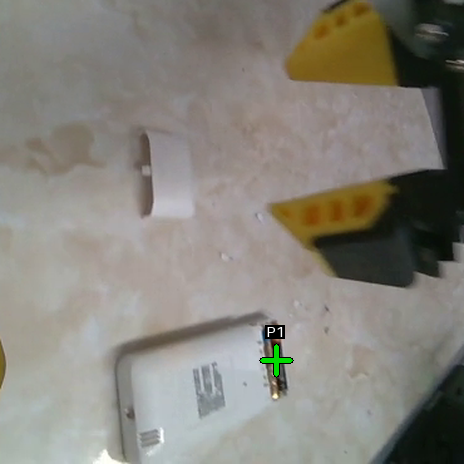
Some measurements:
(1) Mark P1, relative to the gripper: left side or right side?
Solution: Right
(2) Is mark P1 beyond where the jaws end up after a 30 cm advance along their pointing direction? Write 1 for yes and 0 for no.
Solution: 0
